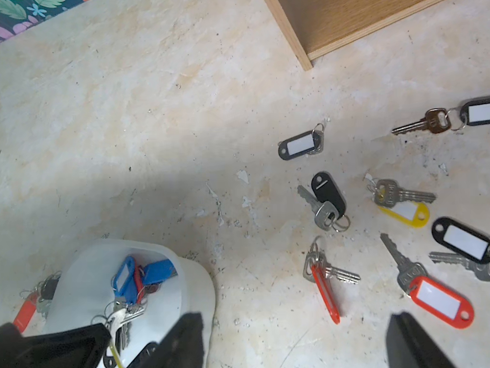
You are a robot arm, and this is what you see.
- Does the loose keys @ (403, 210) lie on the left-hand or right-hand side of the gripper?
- right
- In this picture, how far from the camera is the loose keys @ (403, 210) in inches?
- 11.5 in
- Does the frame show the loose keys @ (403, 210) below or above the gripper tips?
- above
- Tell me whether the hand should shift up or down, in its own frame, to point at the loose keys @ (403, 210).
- down
